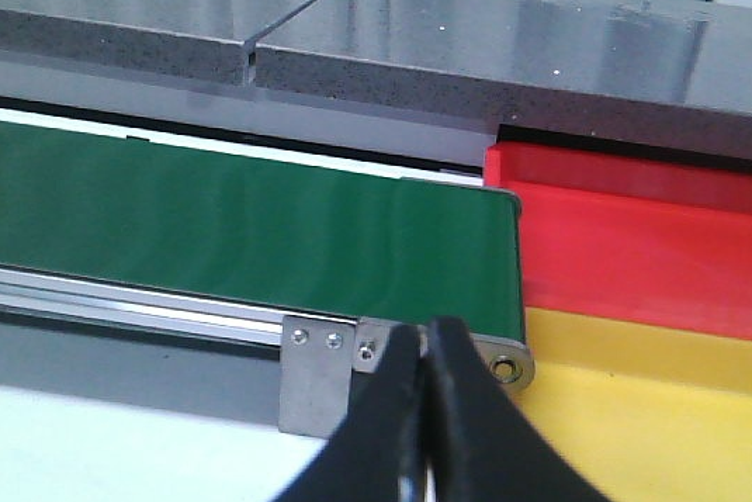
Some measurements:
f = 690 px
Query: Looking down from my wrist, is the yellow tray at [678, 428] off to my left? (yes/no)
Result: no
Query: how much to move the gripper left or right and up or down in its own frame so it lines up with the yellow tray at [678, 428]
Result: 13.1cm right, then 17.6cm down.
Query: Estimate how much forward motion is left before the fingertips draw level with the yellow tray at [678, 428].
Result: 20.1cm forward.
